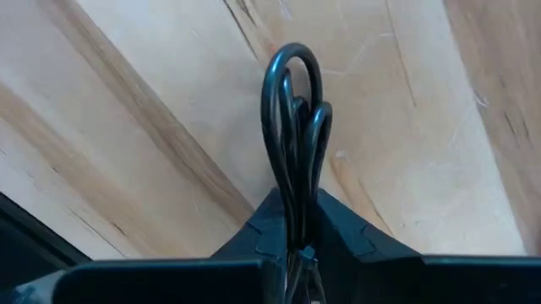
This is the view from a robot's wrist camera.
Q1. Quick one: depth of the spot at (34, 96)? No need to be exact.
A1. 78 millimeters from the camera.

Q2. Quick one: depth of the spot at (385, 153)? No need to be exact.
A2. 82 millimeters from the camera.

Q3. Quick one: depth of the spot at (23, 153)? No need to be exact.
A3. 88 millimeters from the camera.

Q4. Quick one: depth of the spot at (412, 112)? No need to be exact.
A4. 75 millimeters from the camera.

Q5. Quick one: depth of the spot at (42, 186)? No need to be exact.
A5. 95 millimeters from the camera.

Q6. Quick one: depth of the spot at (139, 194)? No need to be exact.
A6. 95 millimeters from the camera.

